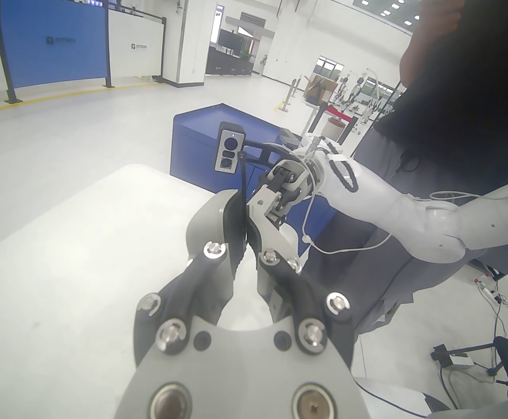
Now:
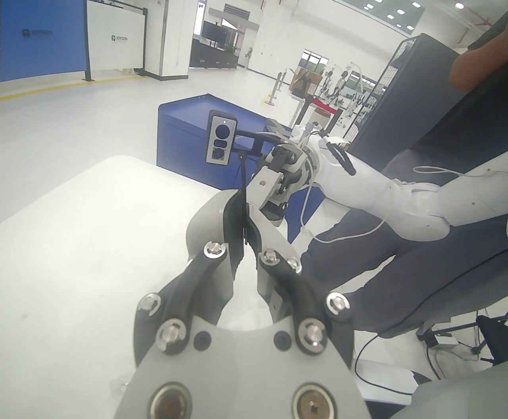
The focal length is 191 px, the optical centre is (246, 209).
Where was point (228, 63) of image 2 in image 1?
[243, 70]
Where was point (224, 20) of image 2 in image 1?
[240, 28]
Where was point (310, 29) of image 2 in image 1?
[326, 36]
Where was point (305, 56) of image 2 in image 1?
[320, 62]
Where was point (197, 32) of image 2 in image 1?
[214, 40]
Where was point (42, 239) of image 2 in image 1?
[57, 245]
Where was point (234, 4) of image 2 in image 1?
[251, 12]
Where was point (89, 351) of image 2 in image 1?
[96, 356]
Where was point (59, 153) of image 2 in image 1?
[79, 157]
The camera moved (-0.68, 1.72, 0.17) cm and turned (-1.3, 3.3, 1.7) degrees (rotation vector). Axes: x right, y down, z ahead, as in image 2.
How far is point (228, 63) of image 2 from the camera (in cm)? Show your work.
In image 1: (243, 70)
Lens distortion: small
With the camera's turn undone = (243, 70) rotated by (1.3, -3.3, -1.7) degrees = (228, 63)
Shift in x = 228 − 228 = 0 px, too small to triangulate
Depth ≈ 564.3 cm
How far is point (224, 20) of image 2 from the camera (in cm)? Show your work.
In image 1: (240, 28)
Lens distortion: too large to triangulate
Depth ≈ 518.9 cm
